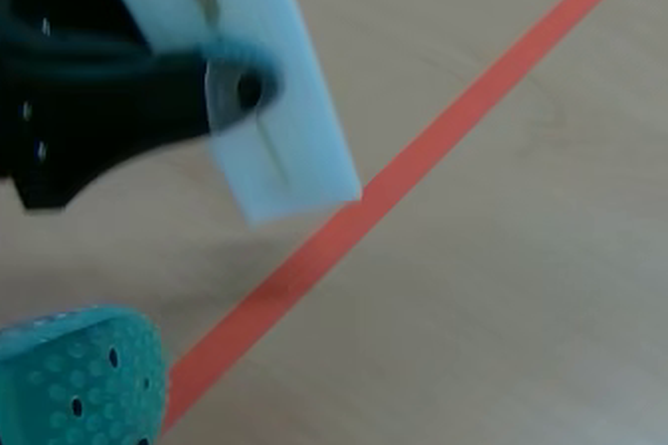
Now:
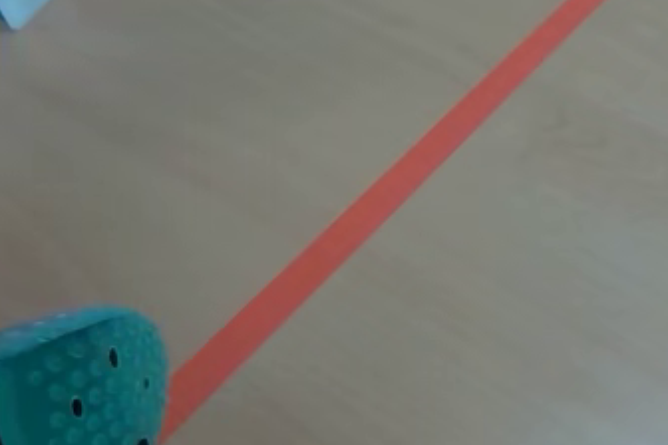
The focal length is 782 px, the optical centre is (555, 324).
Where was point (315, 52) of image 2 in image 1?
[314, 49]
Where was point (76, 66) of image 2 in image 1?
hidden
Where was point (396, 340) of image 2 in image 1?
[393, 337]
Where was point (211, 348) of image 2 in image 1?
[208, 345]
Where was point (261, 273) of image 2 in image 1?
[259, 269]
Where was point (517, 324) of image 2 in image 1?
[515, 321]
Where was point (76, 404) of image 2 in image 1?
on the gripper
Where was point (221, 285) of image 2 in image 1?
[219, 281]
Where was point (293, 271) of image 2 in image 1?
[290, 267]
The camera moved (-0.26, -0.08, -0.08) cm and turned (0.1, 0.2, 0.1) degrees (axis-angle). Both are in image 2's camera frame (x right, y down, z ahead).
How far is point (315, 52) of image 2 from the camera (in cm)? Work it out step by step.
Match in image 1: (314, 49)
Lens distortion: small
Corrected for the turn = (314, 49) rotated by (-0.1, -0.2, -0.1) degrees = (311, 51)
Disparity in x = 311 - 315 = -4 px, too small to triangulate
Depth ≈ 45.6 cm
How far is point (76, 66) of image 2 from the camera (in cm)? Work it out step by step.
Match in image 1: hidden, so can't triangulate
Depth ≈ 42.9 cm
